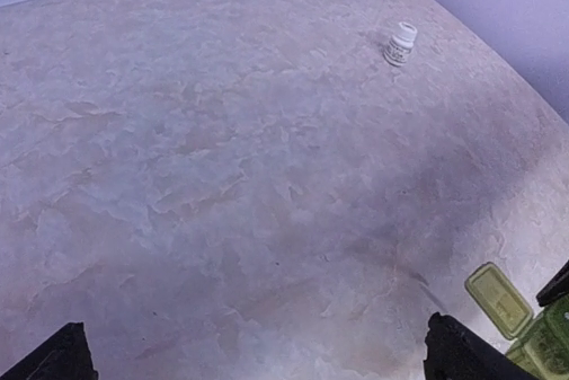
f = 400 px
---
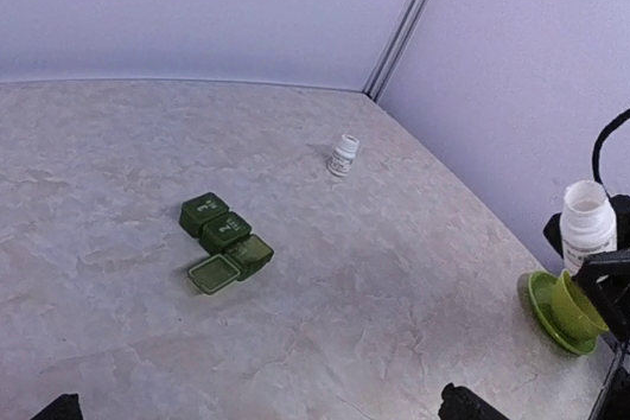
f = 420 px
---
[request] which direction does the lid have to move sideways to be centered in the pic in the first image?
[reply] left
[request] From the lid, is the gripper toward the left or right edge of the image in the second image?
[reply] right
